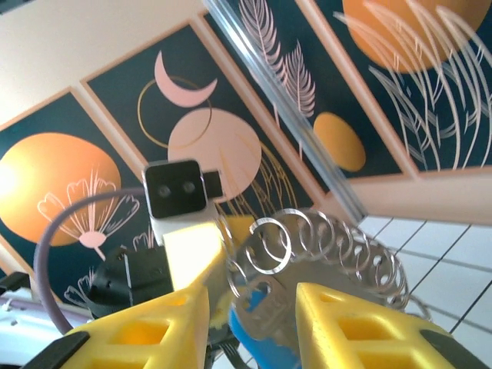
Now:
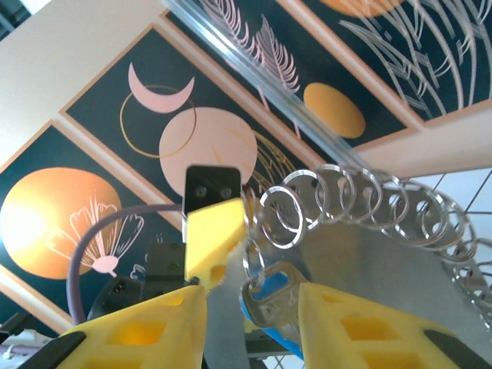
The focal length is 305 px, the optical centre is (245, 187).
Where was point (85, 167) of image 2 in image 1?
[93, 141]
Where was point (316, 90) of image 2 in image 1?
[328, 119]
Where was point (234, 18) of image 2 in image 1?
[270, 35]
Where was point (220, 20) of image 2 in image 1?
[254, 33]
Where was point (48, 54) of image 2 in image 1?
[82, 22]
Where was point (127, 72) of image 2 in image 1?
[154, 59]
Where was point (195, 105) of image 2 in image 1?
[212, 106]
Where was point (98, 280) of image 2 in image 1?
[81, 254]
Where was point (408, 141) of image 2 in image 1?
[400, 185]
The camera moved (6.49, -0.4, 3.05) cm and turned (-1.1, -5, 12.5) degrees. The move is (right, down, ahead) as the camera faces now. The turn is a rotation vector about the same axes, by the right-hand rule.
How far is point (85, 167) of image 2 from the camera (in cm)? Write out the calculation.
Same point in image 1: (93, 141)
Lens distortion: small
Corrected for the turn = (93, 141) rotated by (1.1, 5, -12.5) degrees = (118, 167)
Parallax in x = 118 - 85 = 33 px
Pixels from centre = 118 - 245 = -127 px
Depth = (focal length * move right - pixels from centre * move ahead) / parallax = (305 * 6.49 - (-127) * 3.05) / 33 = (1979.45 - (-387.35)) / 33 = 2366.8 / 33 = 71.7 cm
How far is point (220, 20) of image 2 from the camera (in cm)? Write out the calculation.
Same point in image 1: (254, 33)
Lens distortion: small
Corrected for the turn = (254, 33) rotated by (1.1, 5, -12.5) degrees = (246, 24)
Parallax in x = 246 - 220 = 26 px
Pixels from centre = 246 - 245 = 1 px
Depth = (focal length * move right - pixels from centre * move ahead) / parallax = (305 * 6.49 - 1 * 3.05) / 26 = (1979.45 - 3.05) / 26 = 1976.4 / 26 = 76.0 cm
